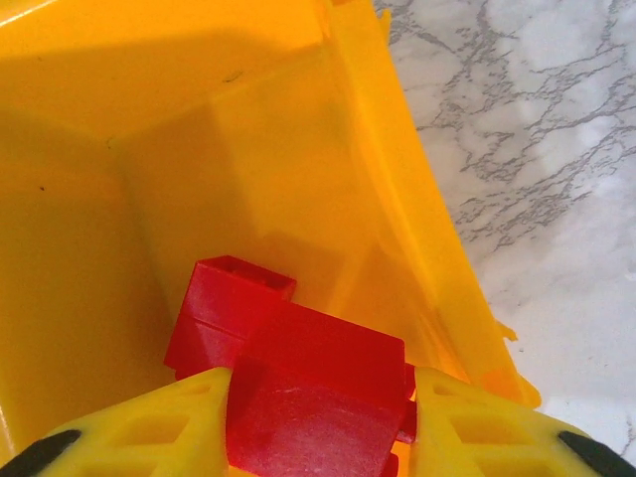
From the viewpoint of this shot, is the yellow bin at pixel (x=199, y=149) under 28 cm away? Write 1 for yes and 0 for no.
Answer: 1
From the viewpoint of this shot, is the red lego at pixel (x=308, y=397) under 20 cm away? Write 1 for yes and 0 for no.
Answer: 1
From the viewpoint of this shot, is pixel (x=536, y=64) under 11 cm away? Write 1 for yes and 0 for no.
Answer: 0
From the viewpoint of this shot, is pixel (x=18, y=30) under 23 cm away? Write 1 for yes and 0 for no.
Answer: 1
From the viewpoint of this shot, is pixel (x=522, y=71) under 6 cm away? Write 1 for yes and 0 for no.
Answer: 0
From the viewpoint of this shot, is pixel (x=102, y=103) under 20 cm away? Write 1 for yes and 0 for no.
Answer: 1
